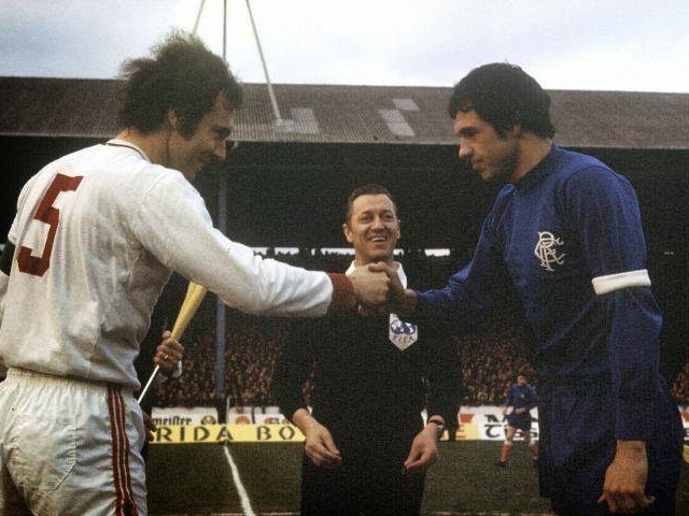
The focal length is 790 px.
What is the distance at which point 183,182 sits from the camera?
2476 mm

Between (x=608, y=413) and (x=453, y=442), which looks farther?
(x=453, y=442)

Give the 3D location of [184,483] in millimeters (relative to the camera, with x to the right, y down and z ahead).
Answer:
(-2241, 3161, 11086)

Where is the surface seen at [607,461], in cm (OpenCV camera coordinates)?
(86, 67, 261)

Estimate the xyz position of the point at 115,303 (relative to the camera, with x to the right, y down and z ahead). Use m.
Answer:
(-0.71, 0.14, 2.46)

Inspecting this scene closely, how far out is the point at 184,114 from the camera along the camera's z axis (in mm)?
2851

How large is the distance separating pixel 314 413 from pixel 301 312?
1.96m

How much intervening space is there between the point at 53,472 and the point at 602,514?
5.70 feet

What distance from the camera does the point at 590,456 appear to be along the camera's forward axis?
2652 millimetres

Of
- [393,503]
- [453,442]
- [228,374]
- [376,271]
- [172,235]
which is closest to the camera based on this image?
[172,235]

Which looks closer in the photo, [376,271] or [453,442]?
[376,271]

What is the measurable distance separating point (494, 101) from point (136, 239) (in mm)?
1547

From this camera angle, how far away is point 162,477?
1153 centimetres

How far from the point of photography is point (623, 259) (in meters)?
2.51

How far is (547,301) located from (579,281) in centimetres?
14

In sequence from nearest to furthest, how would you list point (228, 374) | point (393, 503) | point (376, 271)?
point (376, 271) → point (393, 503) → point (228, 374)

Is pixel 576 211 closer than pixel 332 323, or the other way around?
pixel 576 211

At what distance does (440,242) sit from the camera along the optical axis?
2700cm

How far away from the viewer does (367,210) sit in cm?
471

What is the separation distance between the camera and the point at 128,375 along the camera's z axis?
2.53 m

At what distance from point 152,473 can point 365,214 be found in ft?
28.2

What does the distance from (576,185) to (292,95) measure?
19939 mm

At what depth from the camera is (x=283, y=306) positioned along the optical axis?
2.57 m
